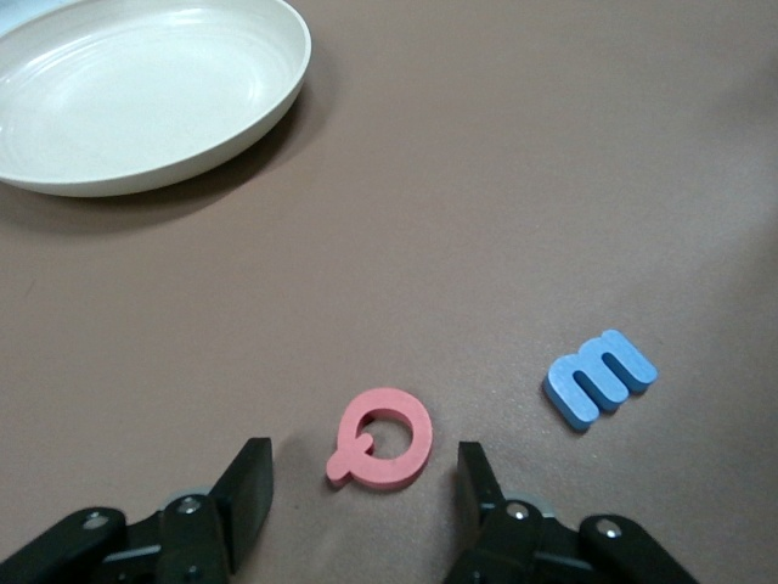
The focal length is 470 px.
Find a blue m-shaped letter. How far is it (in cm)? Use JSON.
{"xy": [587, 382], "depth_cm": 16.6}
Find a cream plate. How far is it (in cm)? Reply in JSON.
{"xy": [134, 96], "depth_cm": 28.4}
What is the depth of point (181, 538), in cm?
9.8
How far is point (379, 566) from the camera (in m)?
0.141
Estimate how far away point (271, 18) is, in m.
0.296
